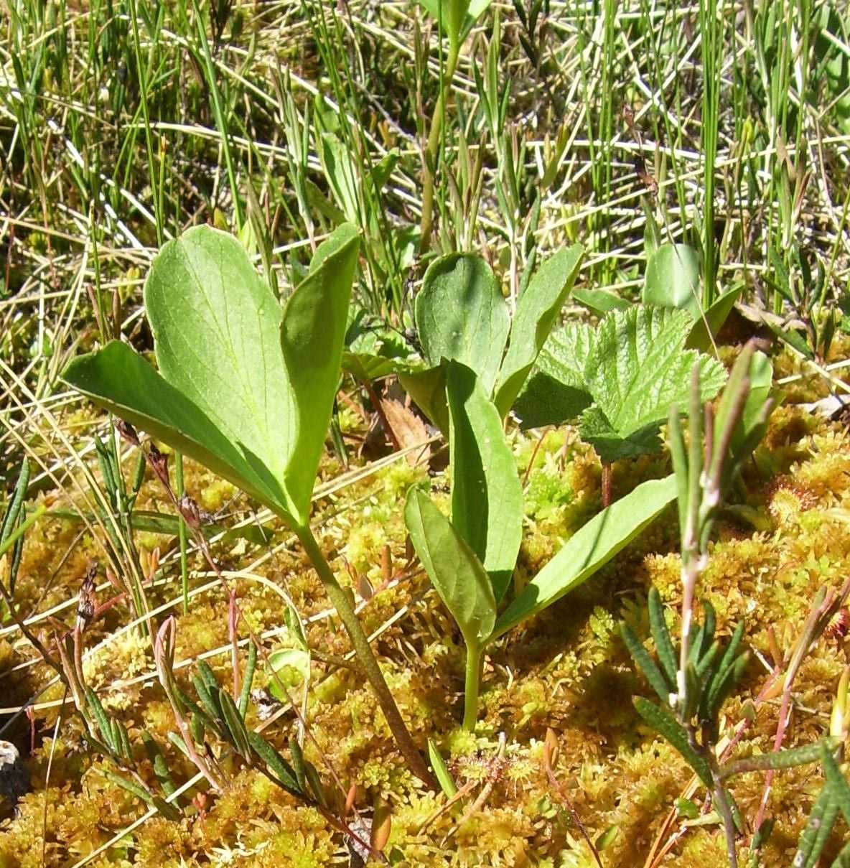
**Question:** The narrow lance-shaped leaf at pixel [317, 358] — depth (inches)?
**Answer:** 11.1 inches

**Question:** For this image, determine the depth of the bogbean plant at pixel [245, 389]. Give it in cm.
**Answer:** 31.1 centimetres

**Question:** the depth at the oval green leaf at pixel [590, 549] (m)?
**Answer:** 0.314 metres

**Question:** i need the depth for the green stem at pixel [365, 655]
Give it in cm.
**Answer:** 31.0 centimetres

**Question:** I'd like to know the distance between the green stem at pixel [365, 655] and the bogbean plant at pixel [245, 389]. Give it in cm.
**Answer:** 6.4 centimetres

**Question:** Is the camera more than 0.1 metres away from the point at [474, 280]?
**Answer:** Yes

